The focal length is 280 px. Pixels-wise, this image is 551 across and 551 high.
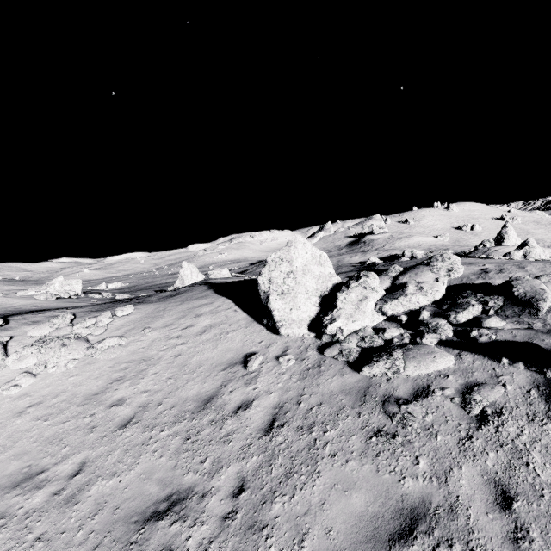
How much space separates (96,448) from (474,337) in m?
9.74

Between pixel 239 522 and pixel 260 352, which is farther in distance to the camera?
pixel 260 352

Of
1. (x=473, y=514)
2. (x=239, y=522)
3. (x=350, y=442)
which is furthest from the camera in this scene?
(x=350, y=442)

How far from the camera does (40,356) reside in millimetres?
11203

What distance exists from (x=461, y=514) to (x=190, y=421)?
573 cm

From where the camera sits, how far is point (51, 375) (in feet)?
34.0

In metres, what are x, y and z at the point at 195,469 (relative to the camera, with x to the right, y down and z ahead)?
(-1.65, 4.03, 5.72)

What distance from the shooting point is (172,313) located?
13766 millimetres

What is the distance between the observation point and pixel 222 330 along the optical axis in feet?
36.6

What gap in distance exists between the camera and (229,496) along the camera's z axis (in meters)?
5.05

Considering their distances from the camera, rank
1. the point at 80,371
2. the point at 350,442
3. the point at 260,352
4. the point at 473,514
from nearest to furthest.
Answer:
the point at 473,514 → the point at 350,442 → the point at 260,352 → the point at 80,371

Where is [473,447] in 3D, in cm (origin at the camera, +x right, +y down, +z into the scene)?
(328, 283, 455)

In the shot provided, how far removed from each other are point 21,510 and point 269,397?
5593 millimetres

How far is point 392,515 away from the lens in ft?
13.3

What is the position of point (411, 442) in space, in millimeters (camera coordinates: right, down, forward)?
(2434, 2987, 4914)

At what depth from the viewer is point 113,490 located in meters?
5.74

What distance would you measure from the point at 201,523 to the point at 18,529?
3.88 meters

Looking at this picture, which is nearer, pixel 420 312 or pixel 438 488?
pixel 438 488

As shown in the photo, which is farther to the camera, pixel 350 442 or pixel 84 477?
pixel 84 477

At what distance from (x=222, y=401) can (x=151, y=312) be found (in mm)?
9100

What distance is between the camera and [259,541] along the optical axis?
4.27 meters

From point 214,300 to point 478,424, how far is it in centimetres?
1173

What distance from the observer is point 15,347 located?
1227 centimetres
